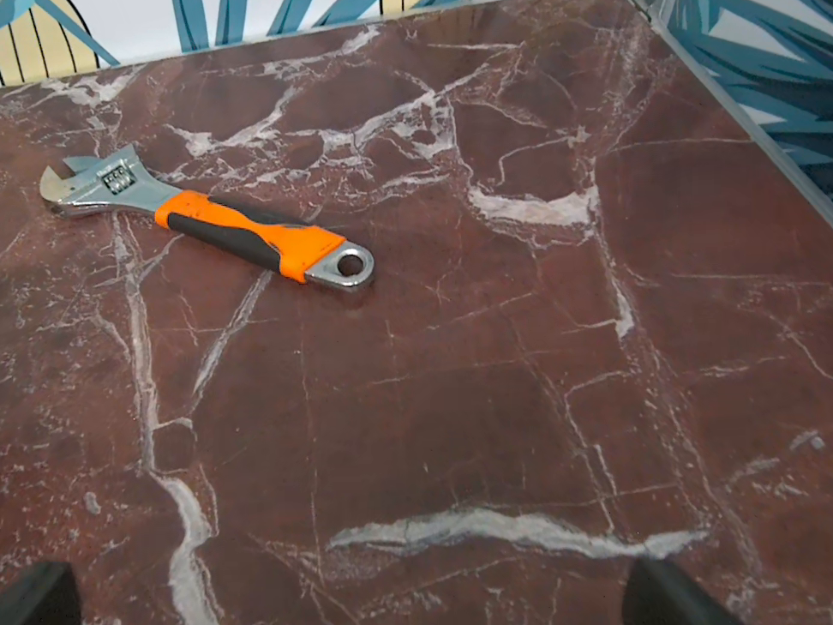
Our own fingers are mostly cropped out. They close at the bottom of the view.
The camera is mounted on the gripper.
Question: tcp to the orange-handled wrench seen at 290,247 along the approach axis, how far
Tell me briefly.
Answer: 188 millimetres ahead.

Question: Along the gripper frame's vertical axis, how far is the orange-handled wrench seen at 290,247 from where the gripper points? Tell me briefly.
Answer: Go 31 millimetres down.

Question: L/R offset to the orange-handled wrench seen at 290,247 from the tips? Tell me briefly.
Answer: Looks like 30 millimetres to the left.

